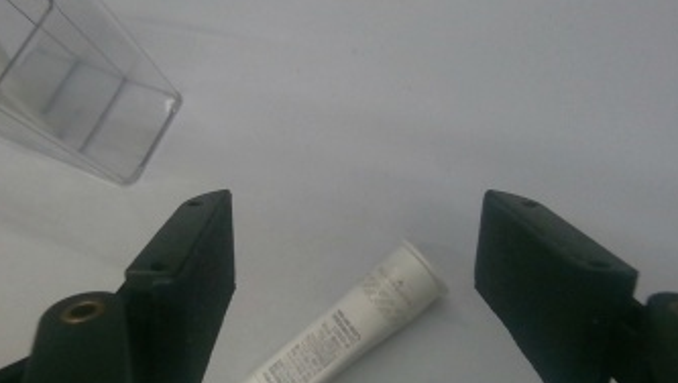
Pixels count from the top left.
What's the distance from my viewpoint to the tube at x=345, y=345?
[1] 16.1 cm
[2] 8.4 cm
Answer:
[1] 16.1 cm
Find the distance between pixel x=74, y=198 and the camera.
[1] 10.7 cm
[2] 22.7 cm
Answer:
[2] 22.7 cm
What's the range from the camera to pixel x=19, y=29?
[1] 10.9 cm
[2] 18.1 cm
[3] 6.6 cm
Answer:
[2] 18.1 cm
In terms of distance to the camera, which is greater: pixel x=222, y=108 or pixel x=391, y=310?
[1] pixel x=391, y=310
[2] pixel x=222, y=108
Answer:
[2] pixel x=222, y=108
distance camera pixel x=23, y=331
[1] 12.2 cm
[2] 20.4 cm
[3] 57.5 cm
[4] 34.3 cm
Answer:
[2] 20.4 cm
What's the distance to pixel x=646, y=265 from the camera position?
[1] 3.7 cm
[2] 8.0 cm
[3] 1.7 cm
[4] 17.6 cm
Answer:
[4] 17.6 cm
